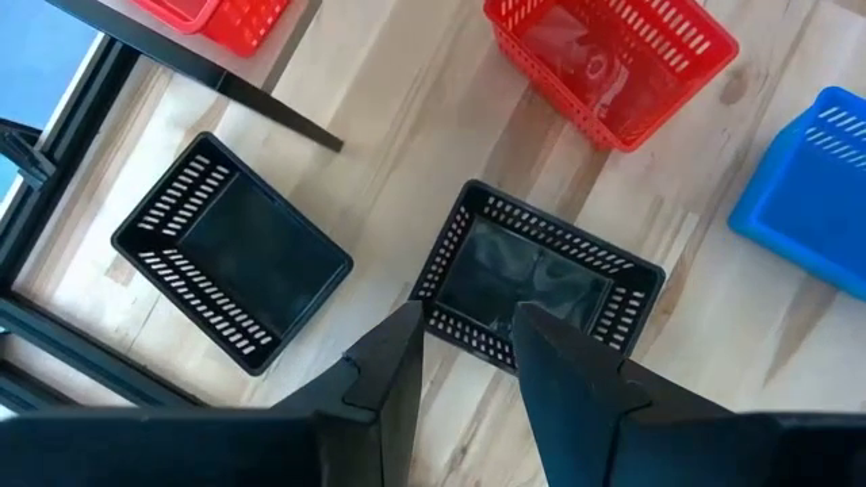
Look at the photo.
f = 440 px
Operator: Which lies nearer to the arm's fingertips, the blue basket located at (799, 214) or the black basket located at (233, 254)?
A: the black basket
B: the blue basket
Robot: A
Operator: Side offset from my fingertips to the red basket located at (617, 56)?
A: right: 5.7 in
B: left: 5.7 in
Robot: A
Operator: With 20 in more along my pointing direction, would I still be short of the red basket located at (617, 56)?
A: No
B: Yes
Robot: A
